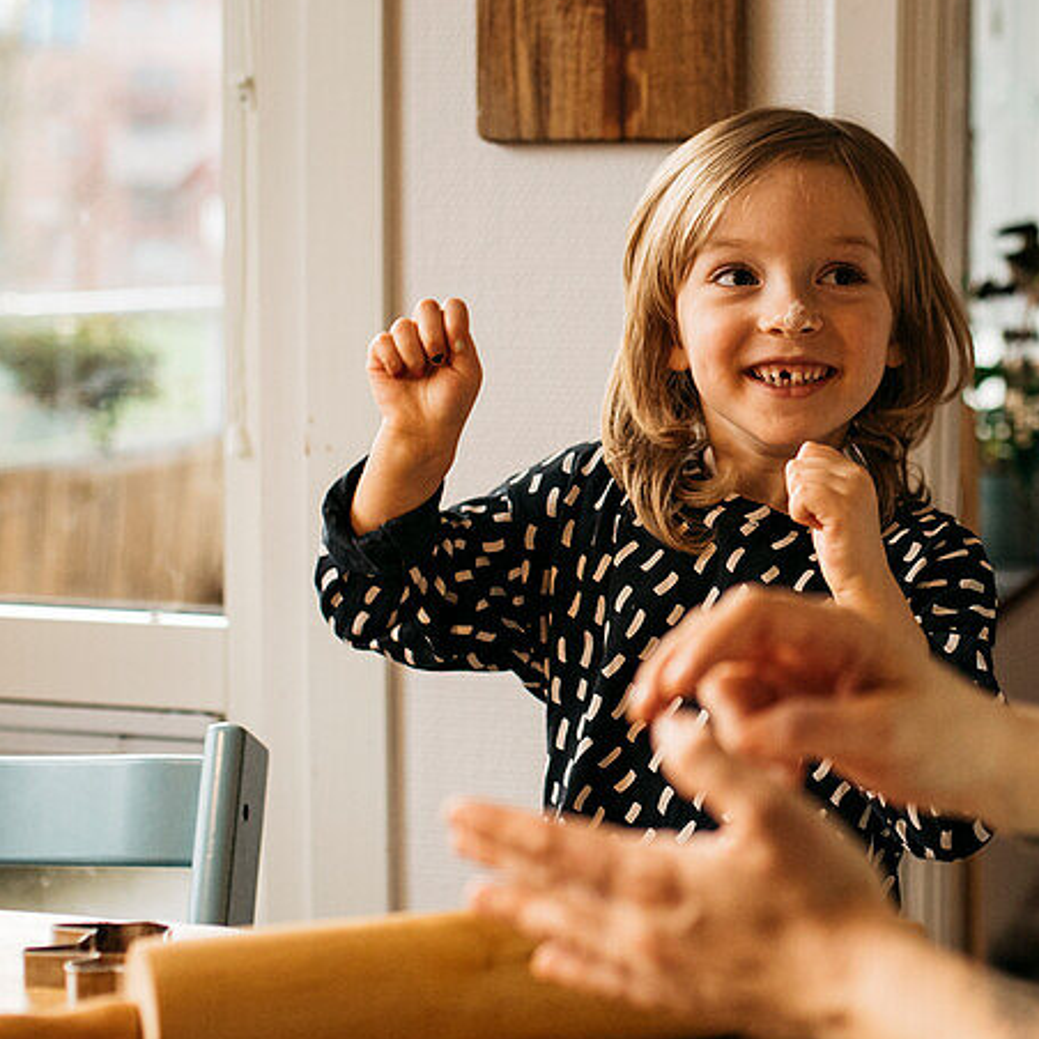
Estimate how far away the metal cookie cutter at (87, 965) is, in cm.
112.2
